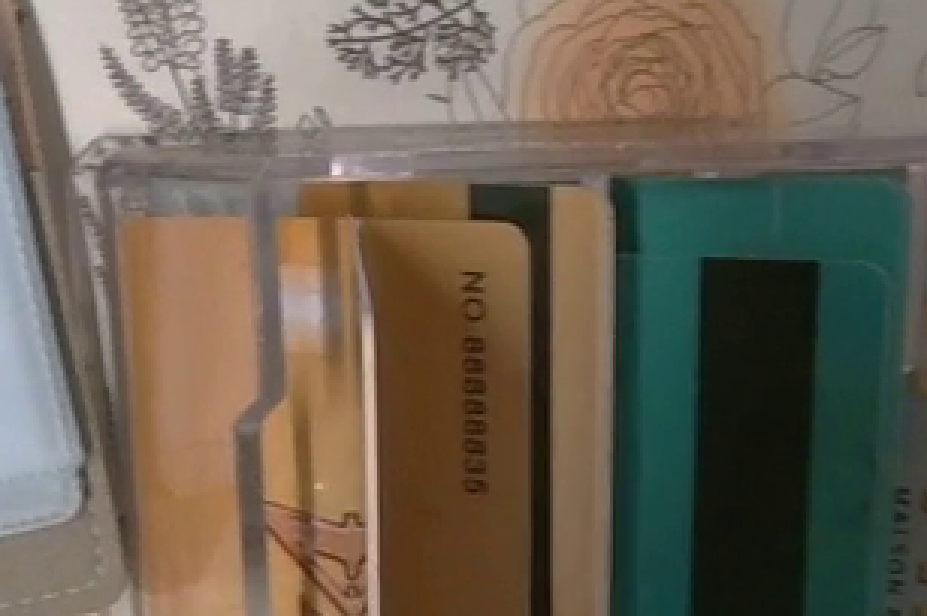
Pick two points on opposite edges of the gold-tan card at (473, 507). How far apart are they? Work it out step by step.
Real span ≈ 1.7 cm
Edges: (378, 507), (532, 507)
Span in pixels = 532 - 378 = 154 px
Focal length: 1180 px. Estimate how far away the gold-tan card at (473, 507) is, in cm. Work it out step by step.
Distance from the camera = focal length · real span / span in pixels = 1180 · 1.7 / 154 = 13.0 cm
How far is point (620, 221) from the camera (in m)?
0.12
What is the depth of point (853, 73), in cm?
17.6
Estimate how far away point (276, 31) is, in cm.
15.6
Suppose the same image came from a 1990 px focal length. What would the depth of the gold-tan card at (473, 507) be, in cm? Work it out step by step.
Distance from the camera = focal length · real span / span in pixels = 1990 · 1.7 / 154 = 22.0 cm
